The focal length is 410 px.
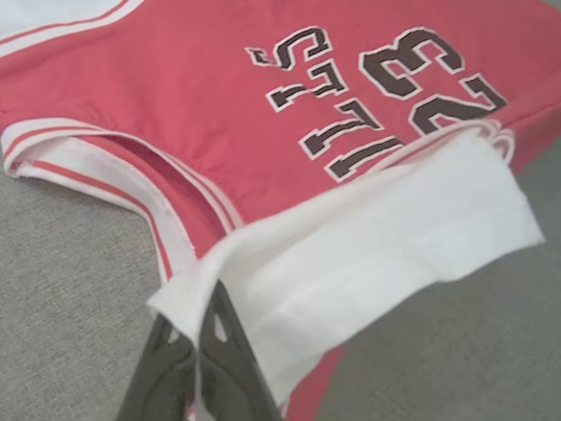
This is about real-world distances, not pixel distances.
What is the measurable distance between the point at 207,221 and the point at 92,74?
112 millimetres

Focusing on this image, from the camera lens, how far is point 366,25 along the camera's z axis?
304mm

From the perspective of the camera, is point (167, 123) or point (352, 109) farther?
point (352, 109)

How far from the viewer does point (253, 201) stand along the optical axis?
204mm

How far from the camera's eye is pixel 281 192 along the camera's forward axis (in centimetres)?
21.0

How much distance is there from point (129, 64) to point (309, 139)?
109 millimetres

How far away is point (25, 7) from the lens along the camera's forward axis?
235mm

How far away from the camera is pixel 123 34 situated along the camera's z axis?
9.39 inches

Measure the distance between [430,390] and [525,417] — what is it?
2.20 inches

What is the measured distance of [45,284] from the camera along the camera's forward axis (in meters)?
0.154

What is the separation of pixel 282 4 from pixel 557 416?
0.940ft

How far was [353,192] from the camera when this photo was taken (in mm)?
128

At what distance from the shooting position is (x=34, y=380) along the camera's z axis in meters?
0.136

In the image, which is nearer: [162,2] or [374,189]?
[374,189]

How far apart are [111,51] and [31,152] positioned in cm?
8.8

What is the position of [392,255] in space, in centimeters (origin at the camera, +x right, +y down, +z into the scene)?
(2.9, 1.2, 11.5)

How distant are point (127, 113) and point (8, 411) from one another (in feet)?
0.492

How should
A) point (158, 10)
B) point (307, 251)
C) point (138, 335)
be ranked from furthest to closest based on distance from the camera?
point (158, 10) > point (138, 335) > point (307, 251)

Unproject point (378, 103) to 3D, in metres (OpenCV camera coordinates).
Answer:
(0.056, -0.062, 0.265)

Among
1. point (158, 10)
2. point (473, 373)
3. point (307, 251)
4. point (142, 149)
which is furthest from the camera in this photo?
point (158, 10)

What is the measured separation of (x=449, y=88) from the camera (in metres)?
0.292

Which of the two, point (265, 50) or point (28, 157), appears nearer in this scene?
point (28, 157)

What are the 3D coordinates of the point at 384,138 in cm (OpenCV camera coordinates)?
(5.6, -3.9, 24.8)
